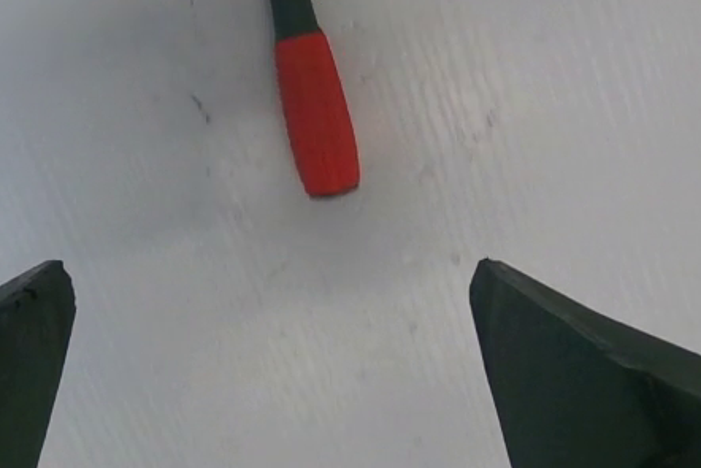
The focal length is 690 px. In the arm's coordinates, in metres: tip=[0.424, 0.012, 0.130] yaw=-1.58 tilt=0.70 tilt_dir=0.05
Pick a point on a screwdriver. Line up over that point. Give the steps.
Screwdriver: at (319, 122)
Where the gripper would land: (291, 181)
Offset right in the image ~ 0.010 m
Offset up in the image ~ 0.024 m
Image right, in the arm's axes = (cos(yaw), sin(yaw)) = (cos(-1.58), sin(-1.58)) = (-0.009, -1.000)
Image up, in the arm's axes = (-sin(yaw), cos(yaw)) = (1.000, -0.009)
Move = offset right * image right + offset up * image up = 0.010 * (-0.009, -1.000) + 0.024 * (1.000, -0.009) = (0.024, -0.010) m
Target = tip + move = (0.424, 0.012) + (0.024, -0.010) = (0.448, 0.002) m
Length of the move = sqrt(0.024**2 + (-0.010)**2) = 0.026 m
Lined up before the move (within 0.02 m)? 0.026 >= 0.02, so no
